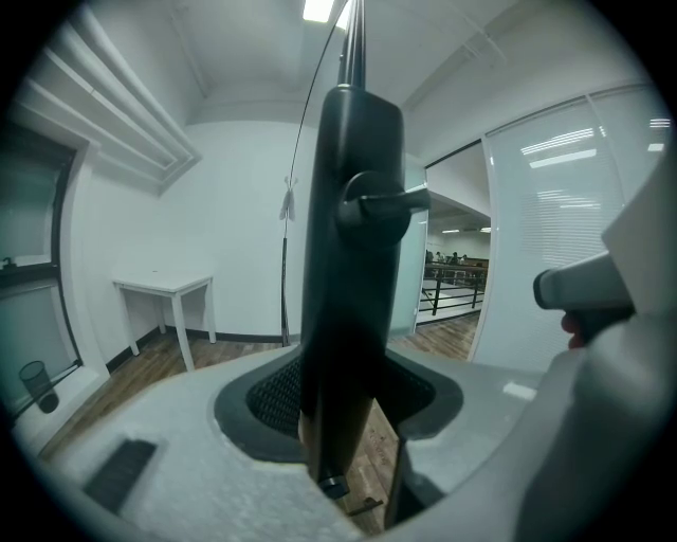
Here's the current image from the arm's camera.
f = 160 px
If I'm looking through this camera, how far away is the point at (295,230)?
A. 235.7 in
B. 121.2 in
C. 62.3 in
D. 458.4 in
C
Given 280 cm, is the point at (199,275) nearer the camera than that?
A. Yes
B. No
A
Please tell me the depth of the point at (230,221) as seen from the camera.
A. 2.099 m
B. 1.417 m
B
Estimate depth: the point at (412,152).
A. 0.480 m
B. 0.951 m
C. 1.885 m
C
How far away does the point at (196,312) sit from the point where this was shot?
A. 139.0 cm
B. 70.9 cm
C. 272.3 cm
A
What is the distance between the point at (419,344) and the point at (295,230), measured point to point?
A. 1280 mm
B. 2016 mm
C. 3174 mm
B
